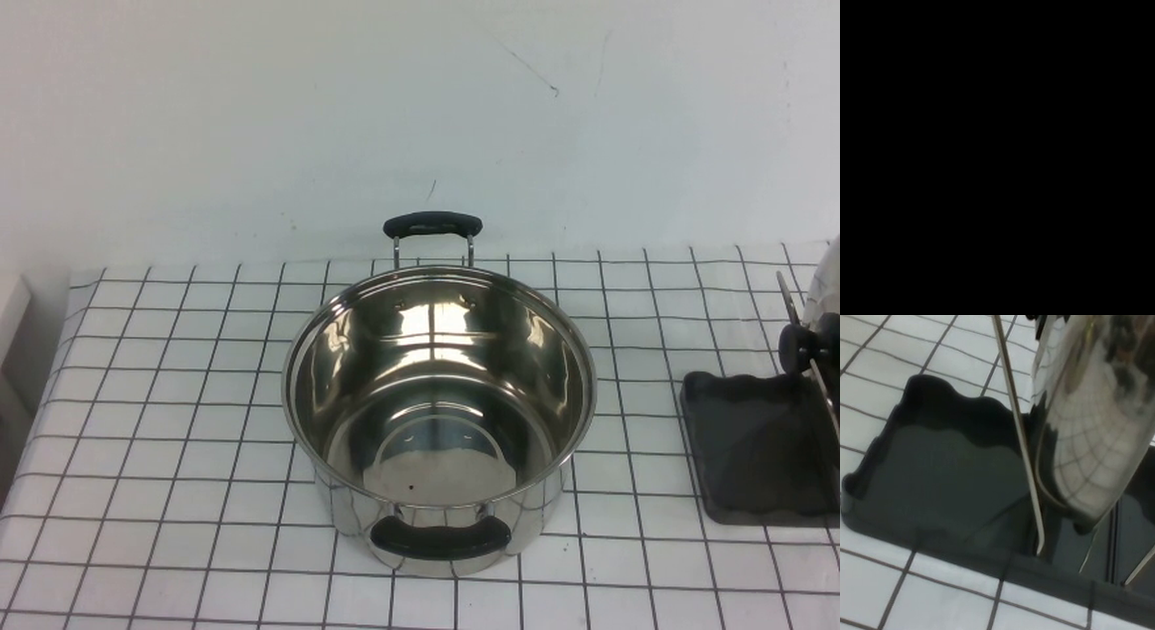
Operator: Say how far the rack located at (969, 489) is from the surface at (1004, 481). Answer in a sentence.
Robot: The straight-line distance between the rack located at (969, 489) and the surface at (1004, 481) is 26 millimeters.
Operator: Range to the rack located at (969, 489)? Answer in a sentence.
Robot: Along the camera's viewing axis, the rack located at (969, 489) is 359 millimeters out.
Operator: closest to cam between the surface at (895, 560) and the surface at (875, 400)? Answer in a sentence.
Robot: When the surface at (895, 560) and the surface at (875, 400) are compared by distance to the camera, the closer is the surface at (895, 560).
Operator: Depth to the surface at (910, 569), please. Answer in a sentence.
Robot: The depth of the surface at (910, 569) is 296 millimeters.
